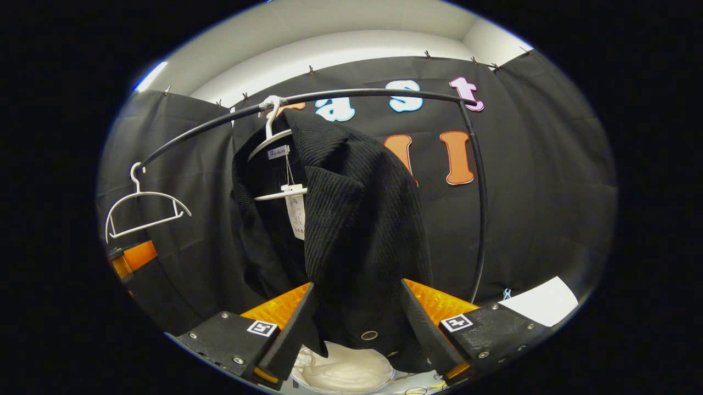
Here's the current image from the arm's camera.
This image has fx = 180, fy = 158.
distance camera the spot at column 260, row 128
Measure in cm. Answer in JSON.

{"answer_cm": 25.0}

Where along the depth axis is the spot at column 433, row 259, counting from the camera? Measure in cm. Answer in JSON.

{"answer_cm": 89.0}

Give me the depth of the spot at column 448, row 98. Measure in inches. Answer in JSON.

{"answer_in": 12.0}

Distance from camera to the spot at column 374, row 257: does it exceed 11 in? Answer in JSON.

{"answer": false}

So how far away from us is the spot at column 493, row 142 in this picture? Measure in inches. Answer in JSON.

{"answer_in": 29.4}

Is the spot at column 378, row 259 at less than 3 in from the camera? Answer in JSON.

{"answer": false}

